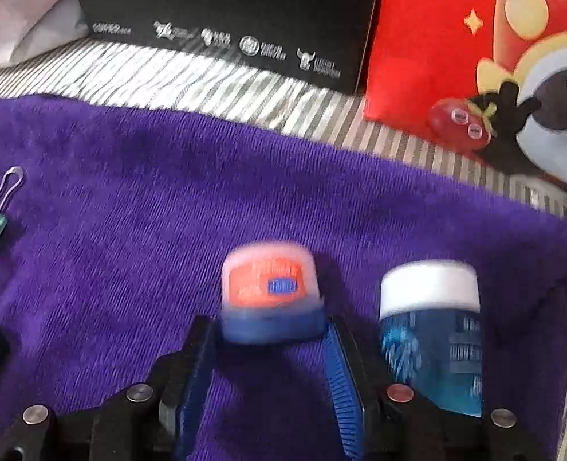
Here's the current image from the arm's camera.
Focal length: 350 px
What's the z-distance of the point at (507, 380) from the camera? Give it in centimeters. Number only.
10.8

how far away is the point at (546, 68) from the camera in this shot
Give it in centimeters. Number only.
9.8

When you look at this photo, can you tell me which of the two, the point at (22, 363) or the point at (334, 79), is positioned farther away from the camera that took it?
point at (334, 79)

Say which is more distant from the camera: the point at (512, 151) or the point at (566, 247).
point at (512, 151)

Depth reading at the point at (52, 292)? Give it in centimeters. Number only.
13.0

